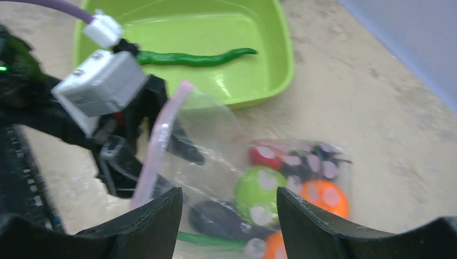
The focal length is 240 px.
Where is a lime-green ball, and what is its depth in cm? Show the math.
Pixel: (259, 183)
Endpoints: (252, 222), (265, 167)
Apparent span = √((265 - 252)² + (222 - 167)²) = 57 px
True span ≈ 7.1 cm
Depth = focal length × true span / apparent span = 240 × 7.1 / 57 = 29.9 cm
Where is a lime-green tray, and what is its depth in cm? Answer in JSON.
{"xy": [197, 27], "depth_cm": 49.9}
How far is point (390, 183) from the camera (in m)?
0.409
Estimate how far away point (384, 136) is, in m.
0.439
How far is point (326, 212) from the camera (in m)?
0.097
